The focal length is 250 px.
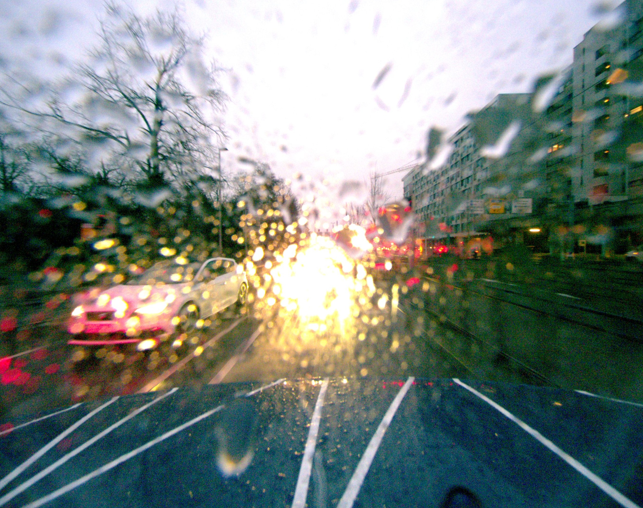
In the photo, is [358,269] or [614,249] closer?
[358,269]

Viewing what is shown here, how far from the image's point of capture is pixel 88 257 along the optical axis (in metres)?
42.1

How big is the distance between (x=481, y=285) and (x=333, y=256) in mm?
9005

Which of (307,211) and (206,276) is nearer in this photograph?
(206,276)

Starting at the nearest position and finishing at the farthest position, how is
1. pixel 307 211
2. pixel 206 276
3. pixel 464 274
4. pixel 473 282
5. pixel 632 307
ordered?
pixel 206 276, pixel 632 307, pixel 473 282, pixel 464 274, pixel 307 211

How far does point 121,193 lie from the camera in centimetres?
4297

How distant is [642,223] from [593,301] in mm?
35637

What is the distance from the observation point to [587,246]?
127ft

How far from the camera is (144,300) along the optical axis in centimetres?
451

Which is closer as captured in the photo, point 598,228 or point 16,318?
point 16,318

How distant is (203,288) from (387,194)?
46.6ft

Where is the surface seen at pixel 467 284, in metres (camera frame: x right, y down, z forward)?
(5.93, 1.22, 10.11)

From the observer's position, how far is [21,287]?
1230cm

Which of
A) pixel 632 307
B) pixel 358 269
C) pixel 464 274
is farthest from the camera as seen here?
pixel 358 269

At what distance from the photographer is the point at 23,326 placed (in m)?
6.42

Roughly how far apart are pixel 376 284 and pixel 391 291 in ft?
5.44

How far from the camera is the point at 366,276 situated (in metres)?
12.9

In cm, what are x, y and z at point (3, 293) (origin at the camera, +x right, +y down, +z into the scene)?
(-1330, 164, 1083)

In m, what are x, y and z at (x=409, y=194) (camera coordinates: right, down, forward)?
(2.85, -1.94, 8.09)

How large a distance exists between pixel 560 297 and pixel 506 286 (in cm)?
188

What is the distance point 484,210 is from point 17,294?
3758 cm

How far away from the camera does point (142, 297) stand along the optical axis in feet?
15.4

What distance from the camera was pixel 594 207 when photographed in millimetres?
31026
